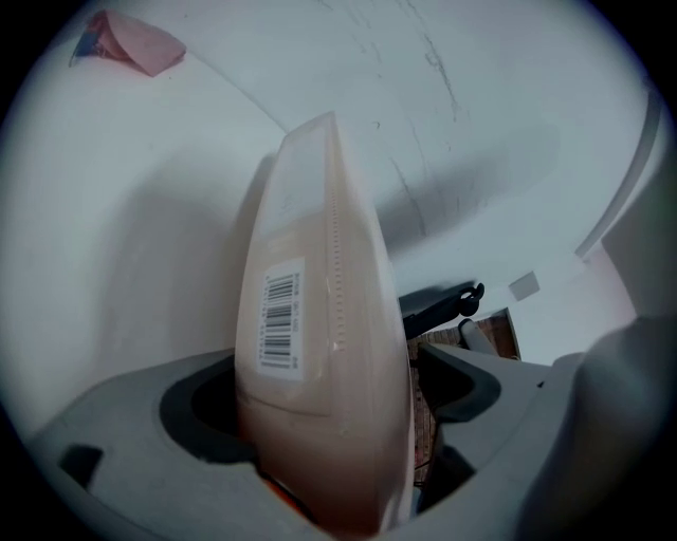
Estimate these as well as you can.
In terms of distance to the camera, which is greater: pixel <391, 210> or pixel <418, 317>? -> pixel <418, 317>
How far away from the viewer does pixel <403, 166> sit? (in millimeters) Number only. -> 295
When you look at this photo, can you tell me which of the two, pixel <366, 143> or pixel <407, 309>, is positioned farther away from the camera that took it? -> pixel <407, 309>
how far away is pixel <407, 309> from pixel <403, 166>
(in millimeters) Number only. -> 1107
